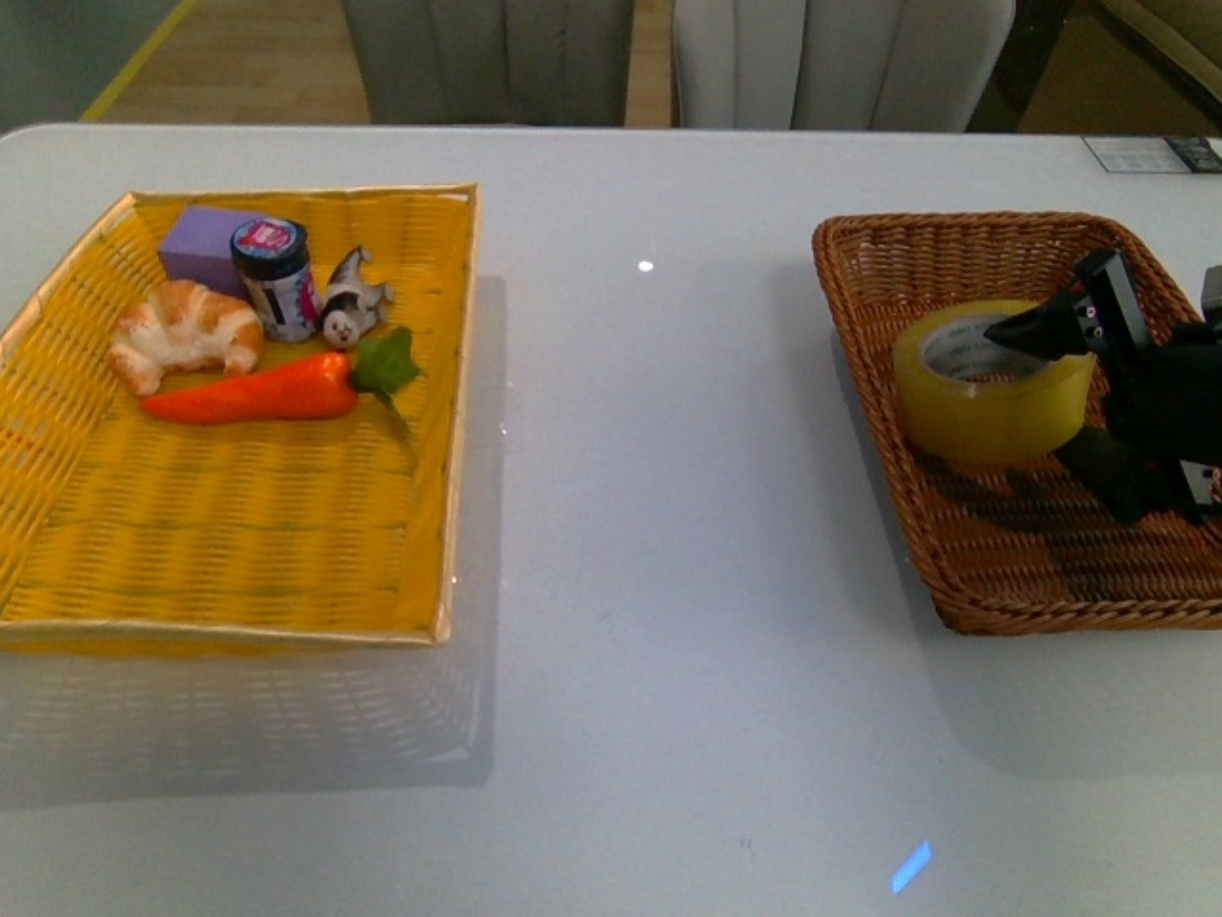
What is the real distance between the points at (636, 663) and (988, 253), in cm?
44.3
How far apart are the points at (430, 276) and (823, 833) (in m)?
0.487
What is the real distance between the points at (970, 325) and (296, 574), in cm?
46.8
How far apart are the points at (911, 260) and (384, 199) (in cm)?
43.5
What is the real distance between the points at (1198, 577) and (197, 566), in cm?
60.7
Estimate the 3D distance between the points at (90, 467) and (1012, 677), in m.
0.588
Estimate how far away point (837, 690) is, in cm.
43.2
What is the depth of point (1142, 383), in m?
0.367
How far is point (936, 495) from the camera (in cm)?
47.6
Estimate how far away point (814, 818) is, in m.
0.384
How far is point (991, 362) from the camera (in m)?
0.523
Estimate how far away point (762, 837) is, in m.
0.373
